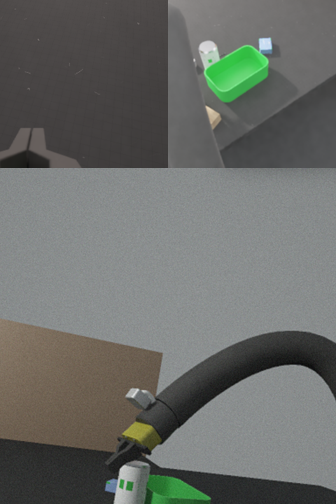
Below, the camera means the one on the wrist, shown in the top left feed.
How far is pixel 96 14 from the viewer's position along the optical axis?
423 millimetres

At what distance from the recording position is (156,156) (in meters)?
0.259

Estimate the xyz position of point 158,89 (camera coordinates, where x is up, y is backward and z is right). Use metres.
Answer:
(-0.012, -0.327, 0.121)

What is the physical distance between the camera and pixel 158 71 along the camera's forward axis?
1.151 ft

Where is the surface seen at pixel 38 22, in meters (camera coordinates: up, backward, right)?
(0.134, -0.381, -0.100)

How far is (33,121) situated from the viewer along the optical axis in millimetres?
251

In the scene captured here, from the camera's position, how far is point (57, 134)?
0.248 meters

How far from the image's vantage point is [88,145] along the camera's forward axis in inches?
9.75

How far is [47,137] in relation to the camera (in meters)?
0.241

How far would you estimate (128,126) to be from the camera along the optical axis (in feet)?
0.906

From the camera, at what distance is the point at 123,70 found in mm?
340
